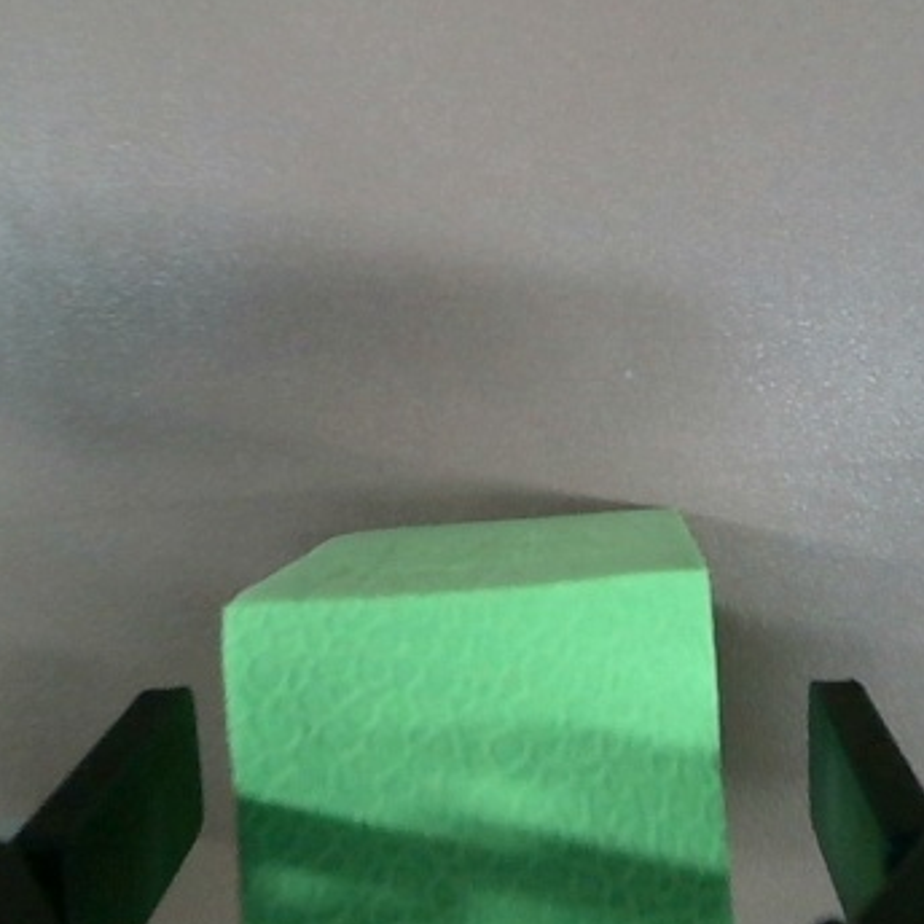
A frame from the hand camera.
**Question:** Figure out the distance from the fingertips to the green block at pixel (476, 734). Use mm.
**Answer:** 40 millimeters.

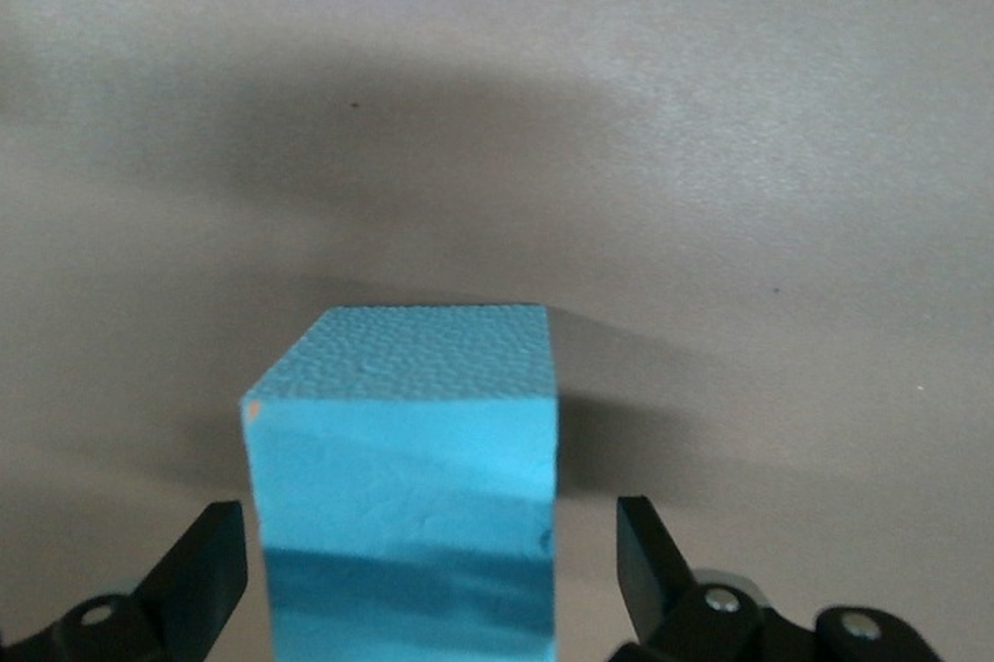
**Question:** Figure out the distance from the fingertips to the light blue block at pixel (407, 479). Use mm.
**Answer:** 55 millimeters.

